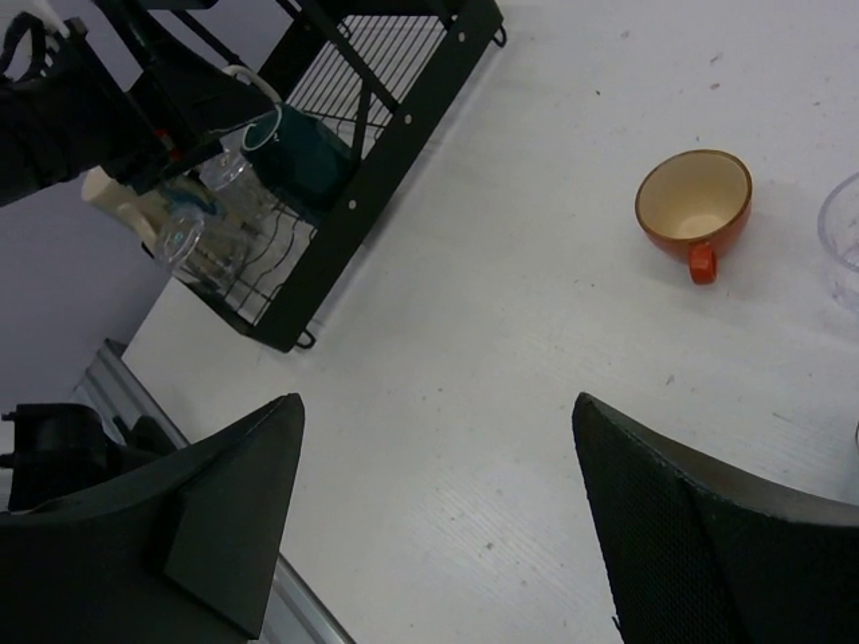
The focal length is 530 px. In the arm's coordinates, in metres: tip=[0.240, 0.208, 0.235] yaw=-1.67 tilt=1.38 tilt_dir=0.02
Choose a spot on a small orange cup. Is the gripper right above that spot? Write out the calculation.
Small orange cup: at (693, 200)
Where the gripper would land: (627, 503)
Offset right in the image ~ 0.077 m
Offset up in the image ~ 0.180 m
Image right, in the arm's axes = (cos(yaw), sin(yaw)) = (cos(-1.67), sin(-1.67)) = (-0.099, -0.995)
Image up, in the arm's axes = (-sin(yaw), cos(yaw)) = (0.995, -0.099)
Move = offset right * image right + offset up * image up = 0.077 * (-0.099, -0.995) + 0.180 * (0.995, -0.099) = (0.171, -0.094) m
New position = tip + move = (0.240, 0.208) + (0.171, -0.094) = (0.411, 0.114) m
Distance to move = sqrt(0.171**2 + (-0.094)**2) = 0.195 m
Lined up (within 0.02 m)? 0.195 >= 0.02, so no
